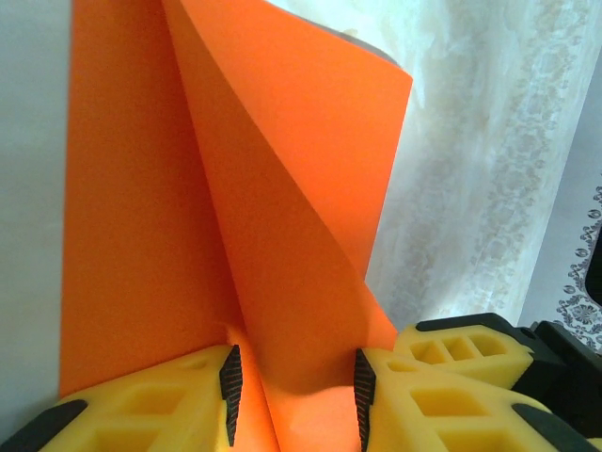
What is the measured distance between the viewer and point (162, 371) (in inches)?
2.95

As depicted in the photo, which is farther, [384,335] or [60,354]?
[384,335]

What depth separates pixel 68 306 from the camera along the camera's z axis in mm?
63

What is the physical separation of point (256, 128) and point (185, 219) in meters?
0.02

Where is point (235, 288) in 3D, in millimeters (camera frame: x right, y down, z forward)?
(-14, 14, 89)

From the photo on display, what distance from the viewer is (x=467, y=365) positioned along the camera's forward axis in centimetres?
12.2

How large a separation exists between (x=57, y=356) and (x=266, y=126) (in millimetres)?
61

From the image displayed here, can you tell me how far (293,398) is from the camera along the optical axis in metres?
0.10

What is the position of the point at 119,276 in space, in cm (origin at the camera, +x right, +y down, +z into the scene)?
(-3.2, 0.9, 6.8)

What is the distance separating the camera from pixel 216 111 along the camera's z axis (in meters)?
0.07

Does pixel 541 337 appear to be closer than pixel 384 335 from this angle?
No

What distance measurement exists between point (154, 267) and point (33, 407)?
0.100 ft

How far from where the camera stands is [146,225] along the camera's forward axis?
0.228 ft

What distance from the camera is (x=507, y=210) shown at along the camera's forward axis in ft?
0.97

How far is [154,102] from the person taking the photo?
2.55 inches

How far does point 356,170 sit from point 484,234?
0.19 m

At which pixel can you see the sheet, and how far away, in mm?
(282, 188), 80 mm

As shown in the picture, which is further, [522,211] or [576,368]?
[522,211]
